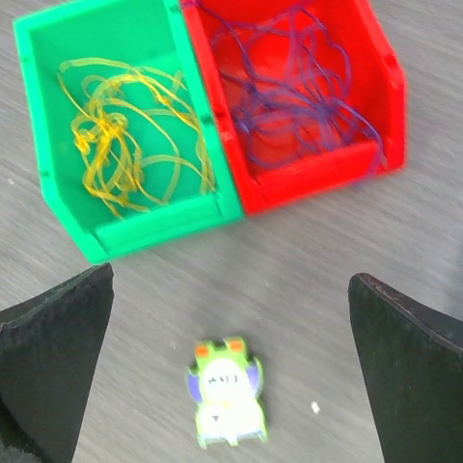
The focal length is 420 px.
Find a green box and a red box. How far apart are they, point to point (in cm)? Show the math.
Green box: at (130, 31), depth ~ 32.9 cm
Red box: at (314, 174), depth ~ 29.1 cm
Difference across the image ~ 18.3 cm
Depth difference = 32.9 - 29.1 = 3.8 cm
Total distance = sqrt(difference across the image**2 + depth difference**2) = sqrt(18.3**2 + 3.8**2) = 18.7 cm
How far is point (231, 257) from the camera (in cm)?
32.8
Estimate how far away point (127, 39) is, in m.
0.34
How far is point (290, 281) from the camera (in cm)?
31.9
